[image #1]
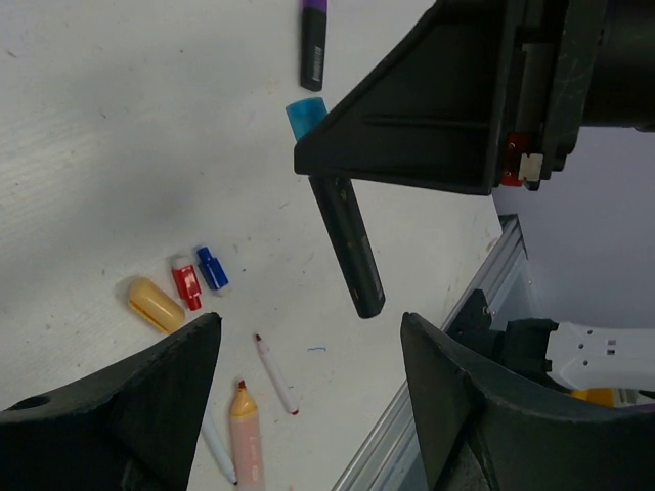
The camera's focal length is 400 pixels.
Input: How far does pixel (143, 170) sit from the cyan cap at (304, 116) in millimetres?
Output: 158
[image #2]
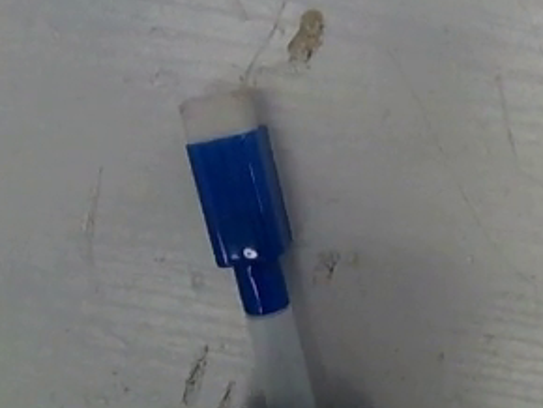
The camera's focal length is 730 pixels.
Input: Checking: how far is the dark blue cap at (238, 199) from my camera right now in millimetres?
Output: 130
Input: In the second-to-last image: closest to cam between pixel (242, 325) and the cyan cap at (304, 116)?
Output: cyan cap at (304, 116)
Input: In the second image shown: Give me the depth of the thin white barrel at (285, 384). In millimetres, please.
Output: 143
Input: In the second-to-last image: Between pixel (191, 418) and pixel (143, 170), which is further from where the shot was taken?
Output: pixel (143, 170)
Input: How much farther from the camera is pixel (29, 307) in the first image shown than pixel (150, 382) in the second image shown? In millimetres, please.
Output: 82
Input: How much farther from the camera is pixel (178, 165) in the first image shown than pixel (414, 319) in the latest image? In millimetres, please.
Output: 160
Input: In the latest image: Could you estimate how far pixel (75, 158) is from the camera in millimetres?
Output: 146
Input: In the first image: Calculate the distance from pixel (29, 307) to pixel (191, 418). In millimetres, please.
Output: 183
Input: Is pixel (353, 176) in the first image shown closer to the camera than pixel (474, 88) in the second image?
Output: No.
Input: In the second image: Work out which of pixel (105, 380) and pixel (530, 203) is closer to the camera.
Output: pixel (530, 203)
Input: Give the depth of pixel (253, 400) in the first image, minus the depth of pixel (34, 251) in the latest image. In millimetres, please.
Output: 177
